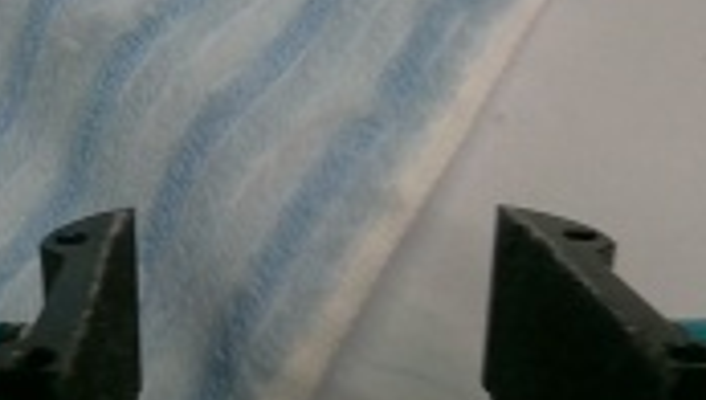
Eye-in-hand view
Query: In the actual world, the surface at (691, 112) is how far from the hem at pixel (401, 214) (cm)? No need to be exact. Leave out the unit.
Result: 5
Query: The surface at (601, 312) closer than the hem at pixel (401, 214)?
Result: yes
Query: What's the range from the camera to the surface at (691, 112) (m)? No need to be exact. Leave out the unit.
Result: 0.14
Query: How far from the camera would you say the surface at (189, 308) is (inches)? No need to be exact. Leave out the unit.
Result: 5
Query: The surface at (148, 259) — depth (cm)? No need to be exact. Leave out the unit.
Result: 13
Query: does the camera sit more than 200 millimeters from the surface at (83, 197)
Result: no
